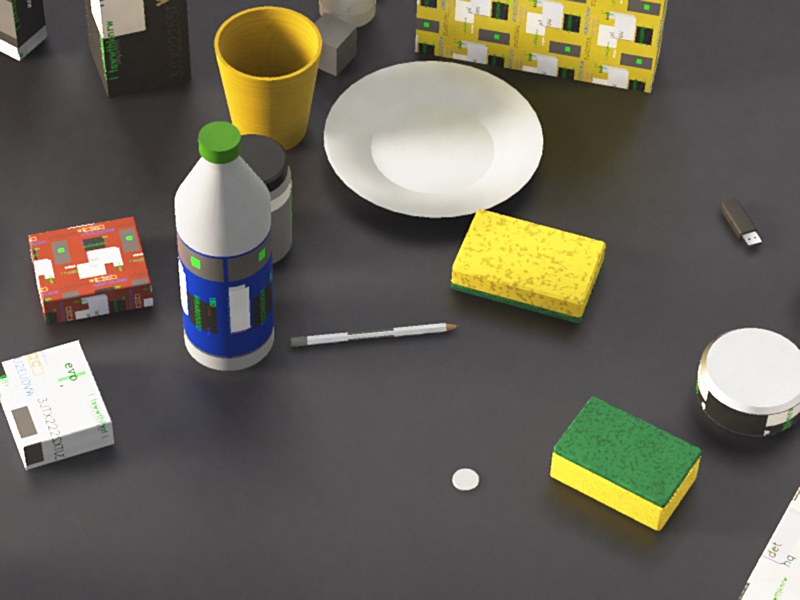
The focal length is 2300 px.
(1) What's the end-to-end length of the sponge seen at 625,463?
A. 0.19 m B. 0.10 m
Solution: B
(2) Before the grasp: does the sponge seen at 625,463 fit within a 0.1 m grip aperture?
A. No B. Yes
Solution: B
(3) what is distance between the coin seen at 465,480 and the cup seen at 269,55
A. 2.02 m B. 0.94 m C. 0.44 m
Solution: C
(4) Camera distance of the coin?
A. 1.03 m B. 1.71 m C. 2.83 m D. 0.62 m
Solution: B
